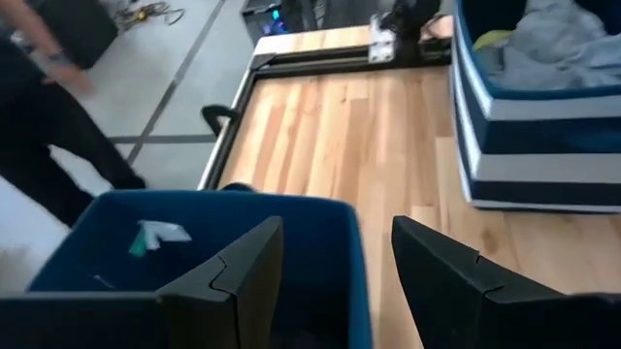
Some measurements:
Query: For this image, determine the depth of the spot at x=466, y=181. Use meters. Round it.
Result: approximately 0.46 m
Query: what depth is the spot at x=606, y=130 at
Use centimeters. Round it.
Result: approximately 29 cm
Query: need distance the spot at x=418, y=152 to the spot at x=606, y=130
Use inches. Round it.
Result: approximately 12 in
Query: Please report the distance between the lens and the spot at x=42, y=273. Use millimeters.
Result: approximately 276 mm
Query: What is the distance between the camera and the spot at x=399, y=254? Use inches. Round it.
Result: approximately 4 in
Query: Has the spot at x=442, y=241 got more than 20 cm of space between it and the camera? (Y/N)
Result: N
